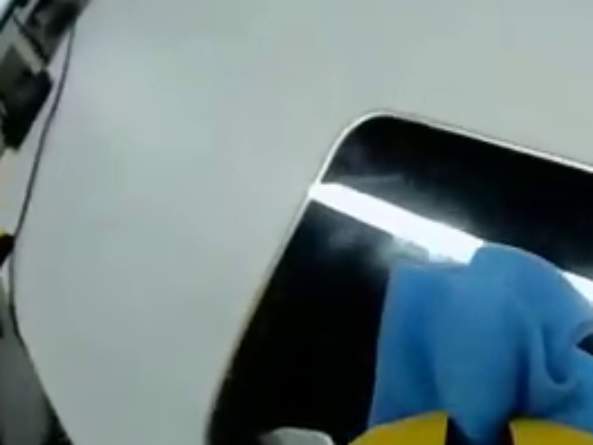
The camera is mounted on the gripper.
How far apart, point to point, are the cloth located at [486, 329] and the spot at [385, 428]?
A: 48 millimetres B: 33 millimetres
B
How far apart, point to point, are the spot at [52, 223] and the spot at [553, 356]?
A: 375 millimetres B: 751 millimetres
A
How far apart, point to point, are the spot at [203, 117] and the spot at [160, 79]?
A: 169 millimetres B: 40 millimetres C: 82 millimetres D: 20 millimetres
C
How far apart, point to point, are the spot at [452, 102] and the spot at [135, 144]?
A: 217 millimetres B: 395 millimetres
A
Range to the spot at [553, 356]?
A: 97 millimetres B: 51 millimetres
A
